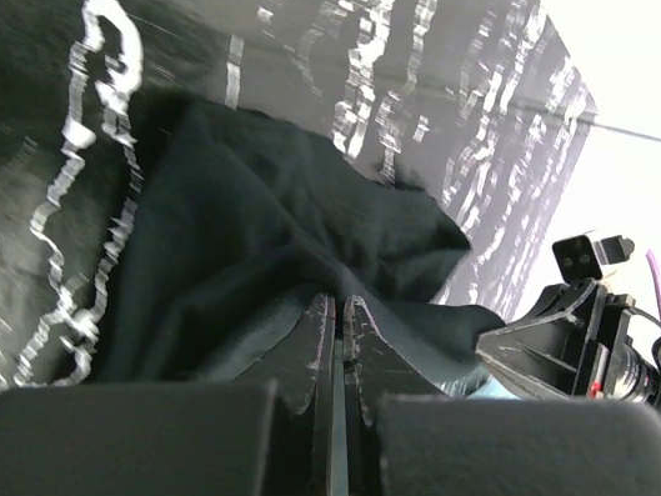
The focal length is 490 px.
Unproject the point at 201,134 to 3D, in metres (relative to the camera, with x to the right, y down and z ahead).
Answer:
(-0.047, -0.041, 0.178)

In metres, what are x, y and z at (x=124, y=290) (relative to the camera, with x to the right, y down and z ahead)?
(-0.076, 0.016, 0.182)

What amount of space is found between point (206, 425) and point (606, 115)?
32.19 inches

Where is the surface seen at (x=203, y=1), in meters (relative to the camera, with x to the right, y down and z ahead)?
(-0.043, -0.084, 0.164)

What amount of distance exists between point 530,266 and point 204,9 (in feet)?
2.20

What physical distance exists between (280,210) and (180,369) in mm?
76

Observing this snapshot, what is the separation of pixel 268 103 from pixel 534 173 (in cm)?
43.3

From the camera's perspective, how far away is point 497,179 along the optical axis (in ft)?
1.52

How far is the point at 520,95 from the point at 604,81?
0.703ft

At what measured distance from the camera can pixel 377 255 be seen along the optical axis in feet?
1.00

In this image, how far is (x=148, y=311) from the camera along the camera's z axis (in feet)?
0.62

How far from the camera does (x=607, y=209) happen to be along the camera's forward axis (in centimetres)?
74.5

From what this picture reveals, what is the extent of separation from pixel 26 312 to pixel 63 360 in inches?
1.02

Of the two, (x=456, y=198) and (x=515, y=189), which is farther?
(x=515, y=189)

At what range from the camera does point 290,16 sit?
195 mm

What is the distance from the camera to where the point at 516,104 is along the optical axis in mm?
426

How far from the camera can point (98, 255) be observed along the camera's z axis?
172mm

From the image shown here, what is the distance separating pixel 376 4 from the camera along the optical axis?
0.758 feet

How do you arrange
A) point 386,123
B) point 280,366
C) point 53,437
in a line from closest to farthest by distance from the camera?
1. point 53,437
2. point 280,366
3. point 386,123

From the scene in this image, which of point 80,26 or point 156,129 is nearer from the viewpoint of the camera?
point 80,26

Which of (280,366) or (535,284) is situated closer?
(280,366)

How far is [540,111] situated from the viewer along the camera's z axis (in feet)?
1.60

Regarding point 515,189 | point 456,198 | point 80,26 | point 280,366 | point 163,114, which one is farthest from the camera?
point 515,189
